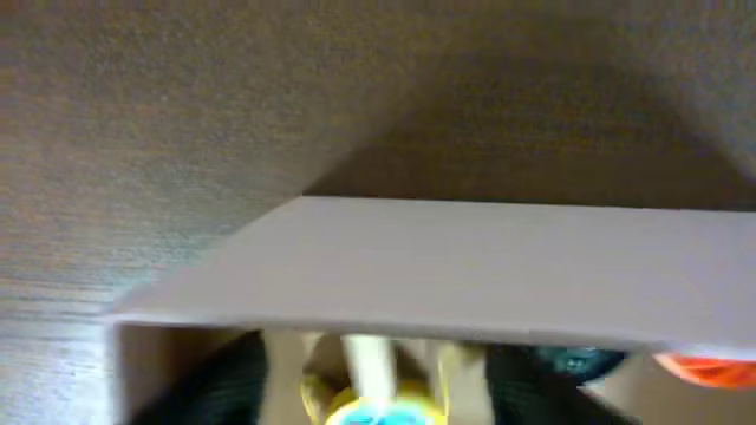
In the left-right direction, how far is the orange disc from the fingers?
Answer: right: 11.6 centimeters
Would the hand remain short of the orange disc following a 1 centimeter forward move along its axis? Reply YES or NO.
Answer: YES
